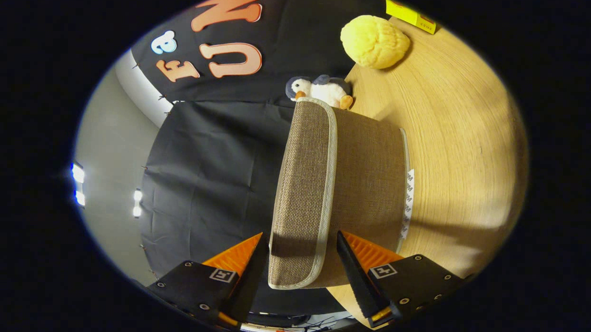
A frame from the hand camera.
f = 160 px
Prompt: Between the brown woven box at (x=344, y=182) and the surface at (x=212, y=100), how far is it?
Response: They're about 118.3 centimeters apart.

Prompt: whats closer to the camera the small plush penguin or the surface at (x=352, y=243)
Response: the surface at (x=352, y=243)

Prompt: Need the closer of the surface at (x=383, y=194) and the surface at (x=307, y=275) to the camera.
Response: It looks like the surface at (x=307, y=275) is nearer.

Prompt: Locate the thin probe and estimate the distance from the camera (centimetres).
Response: No thin probe in view, so I can't say.

